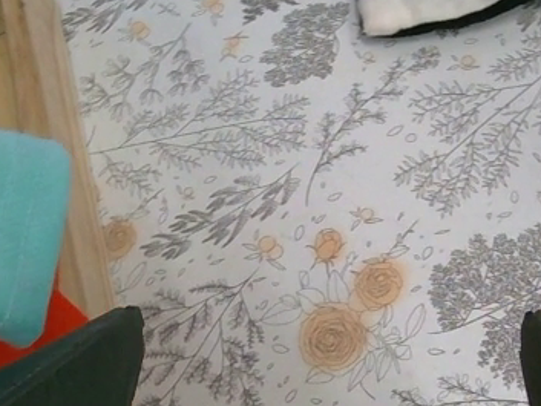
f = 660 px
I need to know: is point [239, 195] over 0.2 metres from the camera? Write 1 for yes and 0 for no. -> 1
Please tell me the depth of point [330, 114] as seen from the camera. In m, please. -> 0.424 metres
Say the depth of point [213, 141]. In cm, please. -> 44.5 centimetres
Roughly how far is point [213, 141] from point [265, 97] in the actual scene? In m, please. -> 0.045 metres
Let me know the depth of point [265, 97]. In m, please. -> 0.444 metres
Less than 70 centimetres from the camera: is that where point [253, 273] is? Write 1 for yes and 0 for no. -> 1
